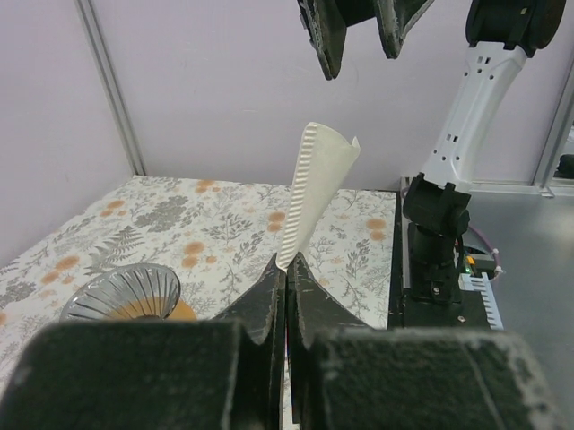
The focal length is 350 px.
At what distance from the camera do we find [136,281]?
0.381 metres

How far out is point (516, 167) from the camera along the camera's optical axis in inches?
30.19

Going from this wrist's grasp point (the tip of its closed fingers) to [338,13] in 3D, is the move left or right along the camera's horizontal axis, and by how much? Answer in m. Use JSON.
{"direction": "right", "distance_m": 0.028}

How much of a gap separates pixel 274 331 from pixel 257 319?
0.034 feet

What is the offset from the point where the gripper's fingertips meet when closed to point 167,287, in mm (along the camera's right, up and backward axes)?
(-131, -56, -223)

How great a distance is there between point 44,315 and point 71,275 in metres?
0.094

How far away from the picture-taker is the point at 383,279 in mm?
565

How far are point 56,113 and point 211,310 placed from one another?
1.897 ft

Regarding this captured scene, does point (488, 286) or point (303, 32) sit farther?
point (303, 32)

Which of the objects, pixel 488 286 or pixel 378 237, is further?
pixel 378 237

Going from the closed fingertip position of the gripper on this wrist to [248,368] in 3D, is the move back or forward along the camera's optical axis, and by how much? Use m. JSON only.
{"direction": "back", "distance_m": 0.105}

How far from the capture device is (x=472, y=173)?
48.4 centimetres

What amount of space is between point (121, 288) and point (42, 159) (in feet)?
1.744

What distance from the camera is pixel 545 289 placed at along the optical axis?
0.518 metres

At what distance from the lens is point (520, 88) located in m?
0.684

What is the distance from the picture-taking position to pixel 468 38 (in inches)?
17.88

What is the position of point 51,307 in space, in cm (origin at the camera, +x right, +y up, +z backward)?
(-38.7, -14.7, -55.8)

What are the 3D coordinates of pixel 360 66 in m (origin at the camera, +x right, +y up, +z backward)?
(0.144, 0.313, -0.733)

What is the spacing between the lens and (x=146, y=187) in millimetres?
906

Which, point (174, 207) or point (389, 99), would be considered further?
point (174, 207)

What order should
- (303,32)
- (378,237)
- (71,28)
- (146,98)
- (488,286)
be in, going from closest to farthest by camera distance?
(488,286), (378,237), (303,32), (71,28), (146,98)

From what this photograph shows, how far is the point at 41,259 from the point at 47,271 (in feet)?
0.169

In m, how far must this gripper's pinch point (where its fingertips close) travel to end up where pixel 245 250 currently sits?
0.513

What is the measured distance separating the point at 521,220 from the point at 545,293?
19.9cm

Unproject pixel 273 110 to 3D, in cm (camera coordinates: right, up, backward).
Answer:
(-4.6, 24.9, -82.9)

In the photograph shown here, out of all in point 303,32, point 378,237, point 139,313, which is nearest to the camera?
point 139,313

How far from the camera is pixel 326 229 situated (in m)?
0.689
